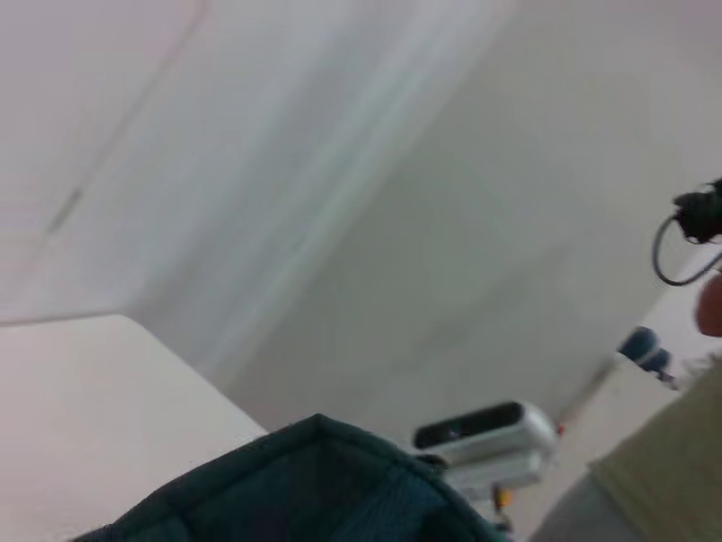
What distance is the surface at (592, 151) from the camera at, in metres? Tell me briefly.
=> The range from the camera to the surface at (592, 151) is 1.523 metres.
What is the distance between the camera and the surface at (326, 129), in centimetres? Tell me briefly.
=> The distance from the camera to the surface at (326, 129) is 98.5 centimetres.
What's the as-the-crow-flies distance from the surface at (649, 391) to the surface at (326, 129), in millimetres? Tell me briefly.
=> The estimated distance from the surface at (326, 129) to the surface at (649, 391) is 1007 millimetres.
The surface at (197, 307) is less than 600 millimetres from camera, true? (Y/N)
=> N.
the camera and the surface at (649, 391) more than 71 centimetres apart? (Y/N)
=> Y.
